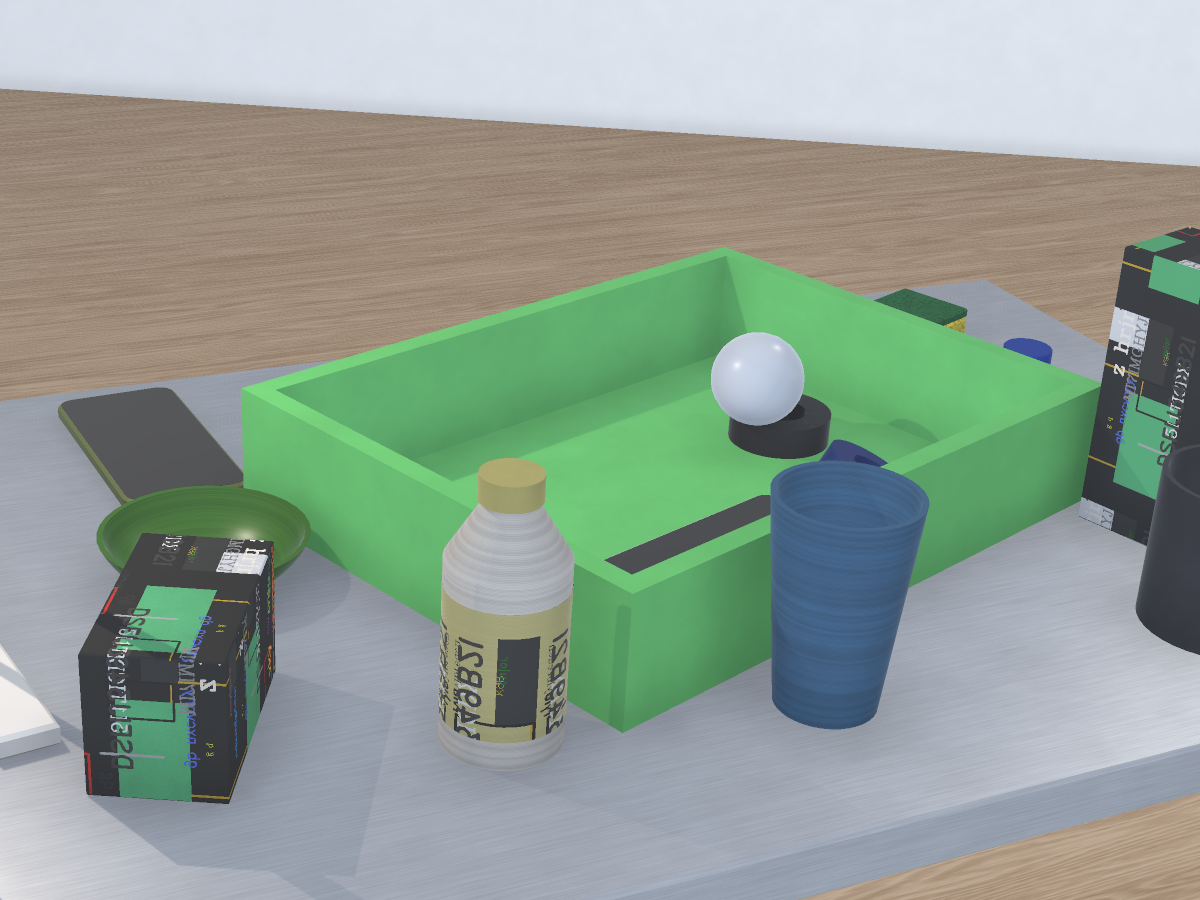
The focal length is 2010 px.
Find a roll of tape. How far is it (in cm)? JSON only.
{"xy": [786, 432], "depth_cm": 122.7}
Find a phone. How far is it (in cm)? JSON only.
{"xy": [147, 443], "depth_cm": 119.1}
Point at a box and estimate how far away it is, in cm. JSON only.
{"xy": [178, 669], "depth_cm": 85.2}
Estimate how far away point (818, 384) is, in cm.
132.4
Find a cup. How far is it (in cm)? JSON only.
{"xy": [838, 585], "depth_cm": 92.2}
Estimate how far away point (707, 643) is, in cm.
97.6
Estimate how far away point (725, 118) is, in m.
4.38
